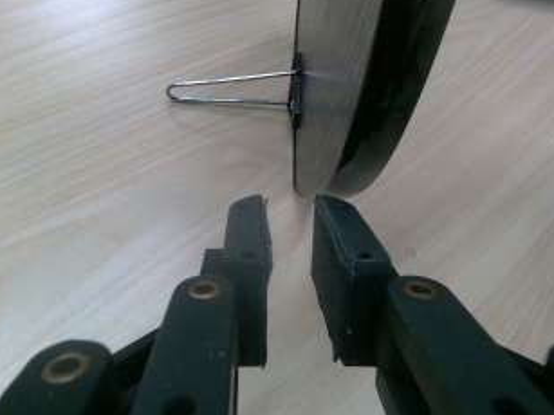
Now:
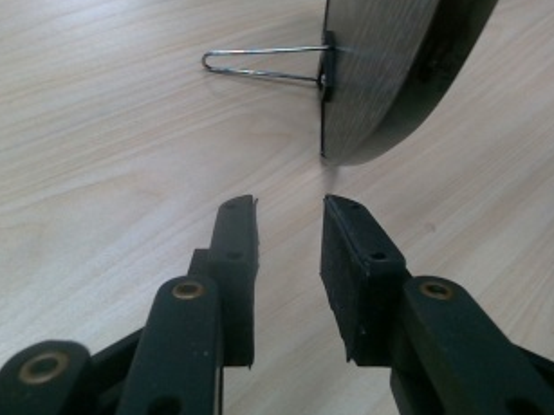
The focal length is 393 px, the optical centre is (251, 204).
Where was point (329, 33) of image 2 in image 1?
[298, 55]
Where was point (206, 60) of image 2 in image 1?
[171, 91]
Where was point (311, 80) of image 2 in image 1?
[280, 104]
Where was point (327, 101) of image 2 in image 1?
[297, 128]
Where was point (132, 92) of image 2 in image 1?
[94, 129]
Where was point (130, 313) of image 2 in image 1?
hidden
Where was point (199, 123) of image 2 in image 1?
[164, 157]
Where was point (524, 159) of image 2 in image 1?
[508, 172]
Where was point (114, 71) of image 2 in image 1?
[75, 107]
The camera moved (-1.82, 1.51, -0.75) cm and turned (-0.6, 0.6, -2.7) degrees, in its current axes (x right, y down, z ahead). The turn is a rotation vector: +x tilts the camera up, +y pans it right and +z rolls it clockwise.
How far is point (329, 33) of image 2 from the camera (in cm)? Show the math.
Match in image 1: (298, 55)
Lens distortion: small
With the camera's turn undone = (298, 55) rotated by (0.6, -0.6, 2.7) degrees = (301, 53)
Shift in x = 301 - 329 = -28 px
Pixels from centre = 301 - 251 = 50 px
Depth = (focal length × move right - pixels from centre × move ahead) / shift = (393 × (-1.82) - 50 × (-0.75)) / (-28) = (-715.26 - (-37.5)) / (-28) = -677.76 / (-28) = 24.2 cm
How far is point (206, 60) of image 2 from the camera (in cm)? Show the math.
Match in image 1: (171, 91)
Lens distortion: small
With the camera's turn undone = (171, 91) rotated by (0.6, -0.6, 2.7) degrees = (172, 83)
Shift in x = 172 - 206 = -34 px
Pixels from centre = 172 - 251 = -79 px
Depth = (focal length × move right - pixels from centre × move ahead) / shift = (393 × (-1.82) - (-79) × (-0.75)) / (-34) = (-715.26 - 59.25) / (-34) = -774.51 / (-34) = 22.8 cm
